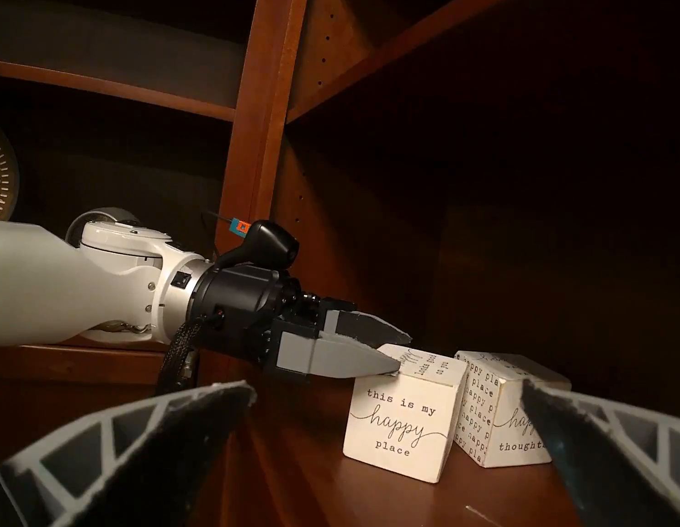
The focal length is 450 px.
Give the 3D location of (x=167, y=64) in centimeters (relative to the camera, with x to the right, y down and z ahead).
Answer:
(-32.0, -36.5, 80.6)

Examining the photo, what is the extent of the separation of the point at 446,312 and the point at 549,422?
59.2 cm

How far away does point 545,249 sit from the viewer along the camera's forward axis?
50.1 centimetres

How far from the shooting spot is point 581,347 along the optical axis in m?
0.436

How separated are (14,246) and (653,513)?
0.403m

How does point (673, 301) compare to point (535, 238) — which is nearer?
point (673, 301)

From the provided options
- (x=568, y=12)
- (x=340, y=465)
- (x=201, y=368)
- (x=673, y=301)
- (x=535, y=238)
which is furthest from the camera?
(x=201, y=368)

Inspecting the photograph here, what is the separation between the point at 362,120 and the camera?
1.577 ft

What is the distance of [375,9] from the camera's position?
626 mm

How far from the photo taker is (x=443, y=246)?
27.68 inches

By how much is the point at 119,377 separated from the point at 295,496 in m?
0.392

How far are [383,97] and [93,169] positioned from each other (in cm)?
59.5

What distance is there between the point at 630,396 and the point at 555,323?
0.389ft

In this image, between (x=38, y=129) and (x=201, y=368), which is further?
(x=38, y=129)

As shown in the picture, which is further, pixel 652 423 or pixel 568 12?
pixel 568 12

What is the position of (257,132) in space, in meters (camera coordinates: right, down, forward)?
(-0.114, -0.178, 0.605)

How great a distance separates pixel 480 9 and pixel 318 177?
0.434m

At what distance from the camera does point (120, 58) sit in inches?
30.59

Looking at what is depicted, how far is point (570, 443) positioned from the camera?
84 mm

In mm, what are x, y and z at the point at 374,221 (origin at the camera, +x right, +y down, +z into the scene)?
(49, -65, 666)

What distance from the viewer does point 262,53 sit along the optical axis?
0.605m

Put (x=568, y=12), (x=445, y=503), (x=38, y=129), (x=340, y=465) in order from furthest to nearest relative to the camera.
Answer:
1. (x=38, y=129)
2. (x=340, y=465)
3. (x=445, y=503)
4. (x=568, y=12)

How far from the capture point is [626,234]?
403 millimetres
